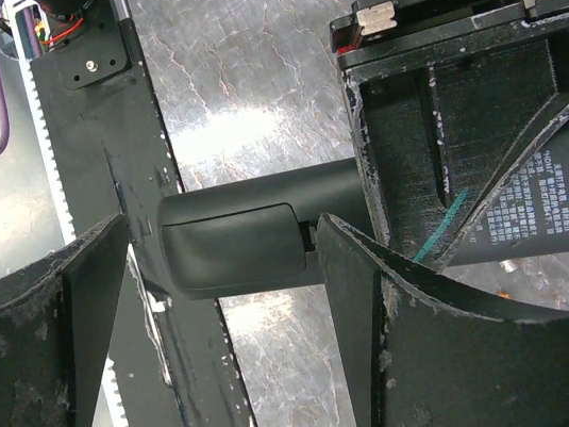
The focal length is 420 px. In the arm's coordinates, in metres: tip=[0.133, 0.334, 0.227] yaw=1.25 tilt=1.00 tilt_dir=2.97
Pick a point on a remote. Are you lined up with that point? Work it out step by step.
Remote: pixel (240, 241)
Spot straight below the gripper: (228, 222)
Offset right in the image ≈ 0.005 m
Offset up in the image ≈ -0.007 m
Image right, in the arm's axes = (cos(yaw), sin(yaw)) = (cos(1.25), sin(1.25)) = (0.315, 0.949)
Image up, in the arm's axes = (-sin(yaw), cos(yaw)) = (-0.949, 0.315)
Move = offset right × image right + offset up × image up = 0.005 × (0.315, 0.949) + (-0.007) × (-0.949, 0.315) = (0.008, 0.003) m
New position = tip + move = (0.133, 0.334) + (0.008, 0.003) = (0.141, 0.337) m
Distance to move = √(0.008² + 0.003²) = 0.009 m
Lined up (within 0.02 m)? 0.009 < 0.02, so yes
